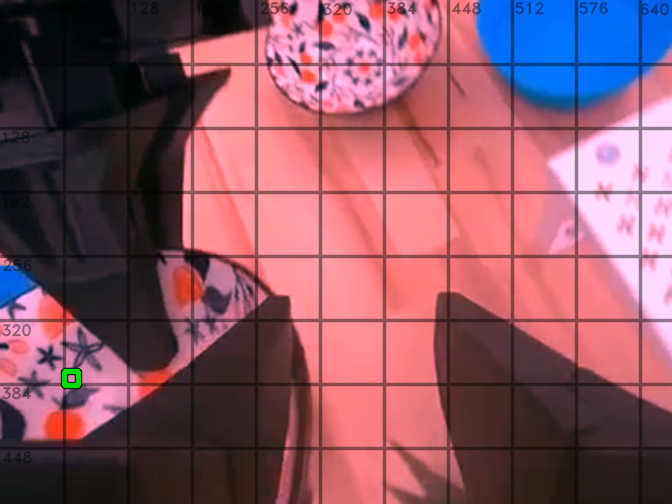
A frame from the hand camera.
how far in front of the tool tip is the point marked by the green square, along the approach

approximately 40 millimeters

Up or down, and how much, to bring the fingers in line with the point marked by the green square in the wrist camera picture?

43 millimeters down

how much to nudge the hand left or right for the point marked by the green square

78 millimeters left

